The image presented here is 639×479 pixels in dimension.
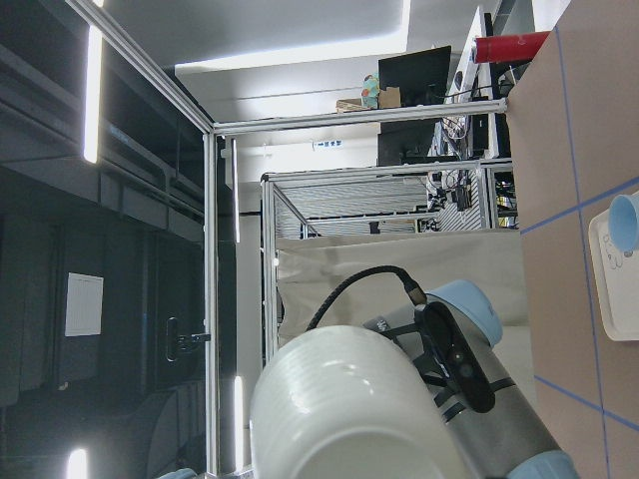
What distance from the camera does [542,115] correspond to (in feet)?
3.606

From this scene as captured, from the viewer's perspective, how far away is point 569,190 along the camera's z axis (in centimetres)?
97.1

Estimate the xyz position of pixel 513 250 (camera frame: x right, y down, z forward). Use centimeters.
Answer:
(77.6, 5.2, 185.6)

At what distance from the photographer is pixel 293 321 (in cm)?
196.2

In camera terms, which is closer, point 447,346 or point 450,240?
point 447,346

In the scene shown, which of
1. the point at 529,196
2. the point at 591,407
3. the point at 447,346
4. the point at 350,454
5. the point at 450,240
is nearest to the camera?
the point at 350,454

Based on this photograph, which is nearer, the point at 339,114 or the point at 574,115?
the point at 574,115

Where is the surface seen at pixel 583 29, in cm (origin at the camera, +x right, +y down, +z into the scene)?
(49.4, -39.2, 86.4)

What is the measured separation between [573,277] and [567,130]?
31.1 centimetres

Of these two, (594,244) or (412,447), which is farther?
(594,244)

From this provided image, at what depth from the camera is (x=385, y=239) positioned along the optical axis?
6.401ft

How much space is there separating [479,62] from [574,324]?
71.4 cm

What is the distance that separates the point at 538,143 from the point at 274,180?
4.105ft

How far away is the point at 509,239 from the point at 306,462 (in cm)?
180.7

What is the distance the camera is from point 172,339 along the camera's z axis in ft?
4.351

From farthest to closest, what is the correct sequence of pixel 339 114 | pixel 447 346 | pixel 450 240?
1. pixel 450 240
2. pixel 339 114
3. pixel 447 346

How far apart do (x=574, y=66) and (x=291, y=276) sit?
1.342 meters

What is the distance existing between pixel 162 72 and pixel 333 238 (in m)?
1.049

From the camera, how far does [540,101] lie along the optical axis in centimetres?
110.9

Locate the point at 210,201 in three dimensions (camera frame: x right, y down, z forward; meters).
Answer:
(-0.341, -0.114, 1.424)

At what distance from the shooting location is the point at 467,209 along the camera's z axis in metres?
2.148

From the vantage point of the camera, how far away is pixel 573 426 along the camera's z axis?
3.336ft

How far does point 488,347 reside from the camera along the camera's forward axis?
18.41 inches
